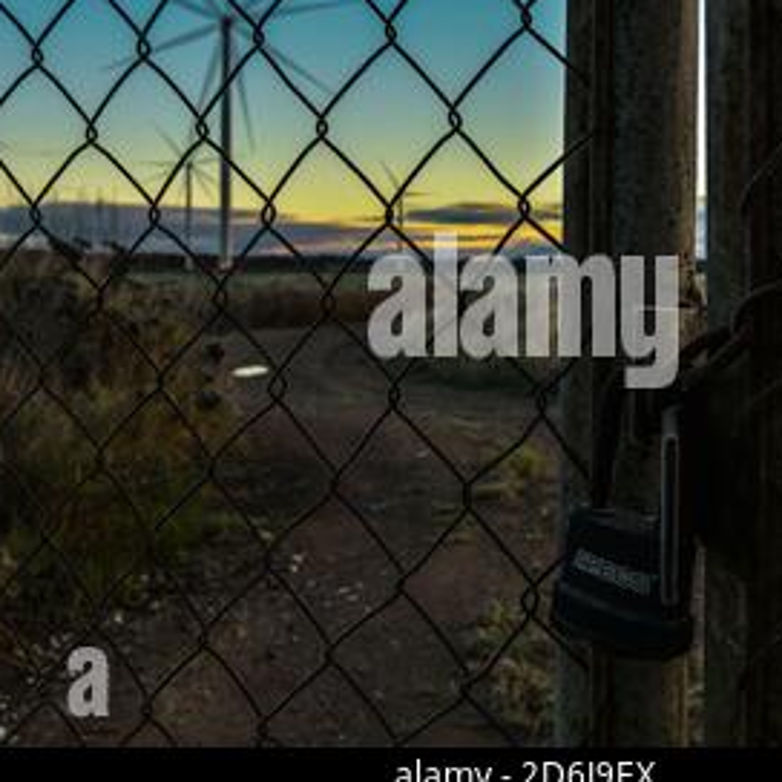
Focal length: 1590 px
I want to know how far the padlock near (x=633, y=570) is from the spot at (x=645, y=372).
89 millimetres.
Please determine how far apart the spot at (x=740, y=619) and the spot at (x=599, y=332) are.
148 millimetres.
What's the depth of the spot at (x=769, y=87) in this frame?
647 millimetres.
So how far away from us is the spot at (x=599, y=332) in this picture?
727 millimetres.
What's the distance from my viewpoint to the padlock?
660 millimetres.
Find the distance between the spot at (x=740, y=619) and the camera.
662 millimetres.
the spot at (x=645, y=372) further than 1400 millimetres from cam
No.
